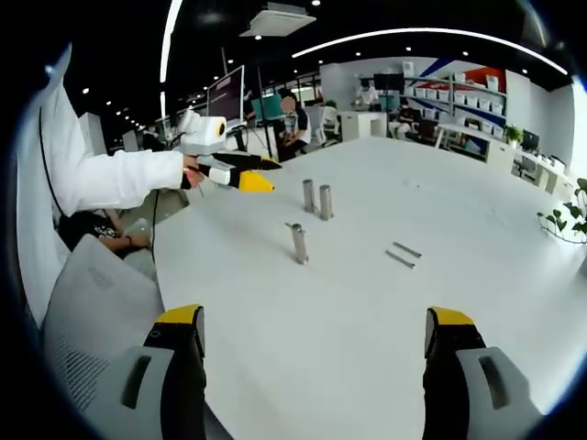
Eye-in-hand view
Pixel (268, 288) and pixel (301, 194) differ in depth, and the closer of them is pixel (268, 288).
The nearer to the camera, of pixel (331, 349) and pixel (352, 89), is pixel (331, 349).
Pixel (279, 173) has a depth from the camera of 0.620 meters.
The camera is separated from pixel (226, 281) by 0.264 meters.
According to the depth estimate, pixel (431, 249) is 0.262 meters from the camera.
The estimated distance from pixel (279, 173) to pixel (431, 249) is 0.504 meters.
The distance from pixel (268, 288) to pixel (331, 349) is 0.119 meters.
